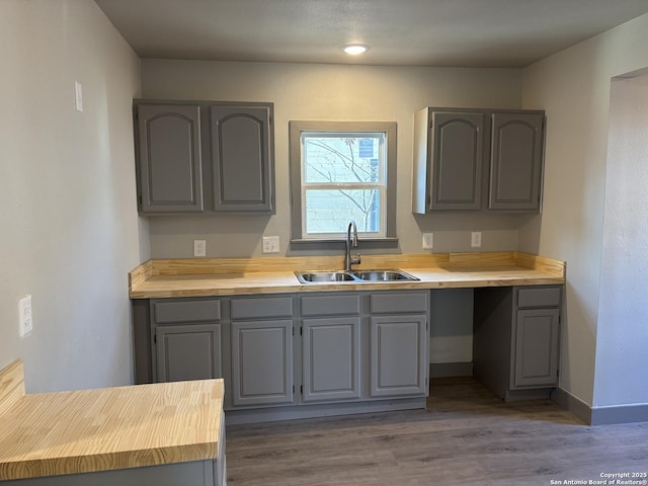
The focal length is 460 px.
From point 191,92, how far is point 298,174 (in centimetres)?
92

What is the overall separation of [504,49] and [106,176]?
257cm

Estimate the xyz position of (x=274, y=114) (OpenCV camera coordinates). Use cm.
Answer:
(-35, -92, 329)

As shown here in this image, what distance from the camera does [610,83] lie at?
2.70 m

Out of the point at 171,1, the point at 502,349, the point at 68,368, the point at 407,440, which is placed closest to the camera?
the point at 68,368

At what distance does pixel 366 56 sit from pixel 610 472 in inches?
112

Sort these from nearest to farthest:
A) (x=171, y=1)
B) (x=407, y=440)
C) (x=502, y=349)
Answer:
1. (x=171, y=1)
2. (x=407, y=440)
3. (x=502, y=349)

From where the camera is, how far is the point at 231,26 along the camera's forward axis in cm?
255

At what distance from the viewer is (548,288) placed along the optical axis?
3.10 metres

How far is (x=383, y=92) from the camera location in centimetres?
341

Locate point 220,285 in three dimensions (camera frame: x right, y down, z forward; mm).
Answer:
(-649, 263, 2881)

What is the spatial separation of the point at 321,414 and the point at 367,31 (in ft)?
7.86

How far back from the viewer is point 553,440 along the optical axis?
2.72m

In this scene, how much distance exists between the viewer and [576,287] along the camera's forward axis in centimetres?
299

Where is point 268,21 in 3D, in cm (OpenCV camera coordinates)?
(-30, -119, 249)

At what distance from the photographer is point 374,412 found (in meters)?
3.09

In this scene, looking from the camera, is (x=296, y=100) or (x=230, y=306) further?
(x=296, y=100)

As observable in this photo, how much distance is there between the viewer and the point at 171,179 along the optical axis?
2.97 m

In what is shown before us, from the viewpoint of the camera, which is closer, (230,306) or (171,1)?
(171,1)

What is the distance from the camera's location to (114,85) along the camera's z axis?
8.36 ft

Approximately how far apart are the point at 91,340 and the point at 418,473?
5.75 ft

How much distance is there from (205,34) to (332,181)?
1317 millimetres

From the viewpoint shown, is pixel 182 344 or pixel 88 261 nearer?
pixel 88 261
